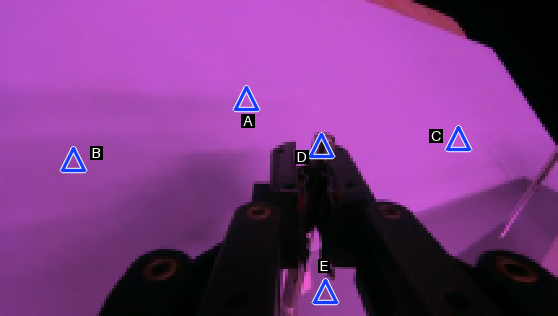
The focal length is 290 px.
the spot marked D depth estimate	86 millimetres
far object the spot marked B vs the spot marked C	the spot marked C
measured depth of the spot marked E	119 millimetres
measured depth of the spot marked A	151 millimetres
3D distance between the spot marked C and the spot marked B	296 millimetres
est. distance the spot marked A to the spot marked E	100 millimetres
